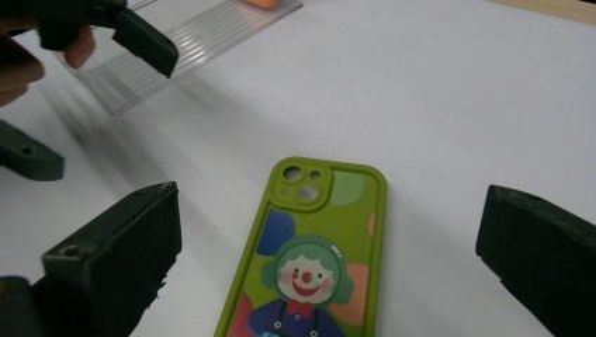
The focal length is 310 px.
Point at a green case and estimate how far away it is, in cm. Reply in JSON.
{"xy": [305, 289], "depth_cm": 15.8}
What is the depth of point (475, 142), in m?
0.217
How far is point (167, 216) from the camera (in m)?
0.078
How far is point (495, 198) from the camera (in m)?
0.080
